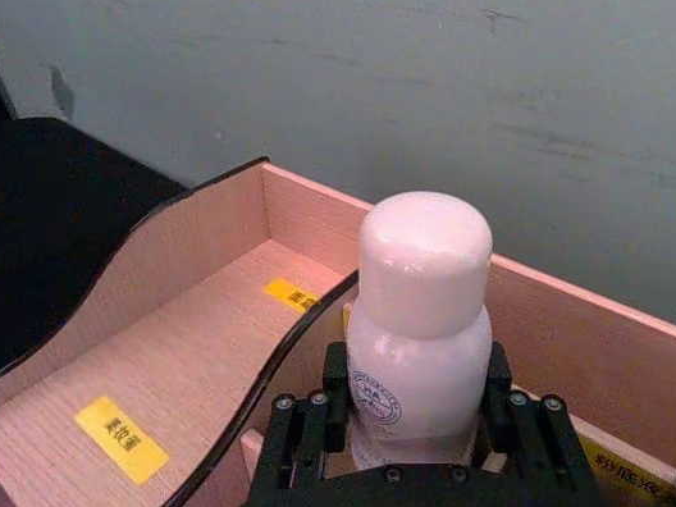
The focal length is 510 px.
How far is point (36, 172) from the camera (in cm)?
57.2
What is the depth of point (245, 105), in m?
0.431
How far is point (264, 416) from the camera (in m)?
0.191
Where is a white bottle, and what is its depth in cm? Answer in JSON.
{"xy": [418, 333], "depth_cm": 12.2}
